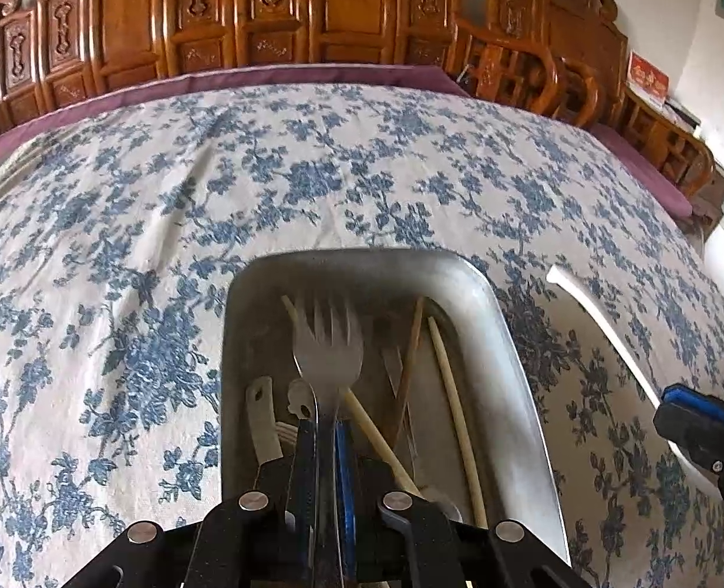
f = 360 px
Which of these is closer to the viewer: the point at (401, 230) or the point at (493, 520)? the point at (493, 520)
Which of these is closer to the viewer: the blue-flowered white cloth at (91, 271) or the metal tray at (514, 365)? the metal tray
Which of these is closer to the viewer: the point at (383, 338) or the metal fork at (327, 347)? the metal fork at (327, 347)
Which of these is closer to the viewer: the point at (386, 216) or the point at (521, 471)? the point at (521, 471)
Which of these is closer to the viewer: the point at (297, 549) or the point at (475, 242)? the point at (297, 549)
